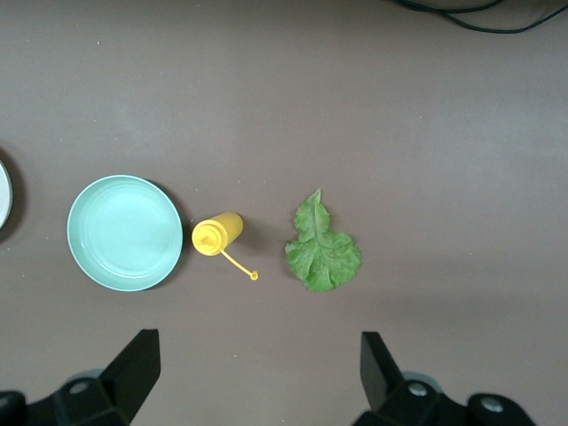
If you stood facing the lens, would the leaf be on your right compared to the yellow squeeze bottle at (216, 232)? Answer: No
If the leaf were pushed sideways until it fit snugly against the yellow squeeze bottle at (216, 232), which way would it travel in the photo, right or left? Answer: Left
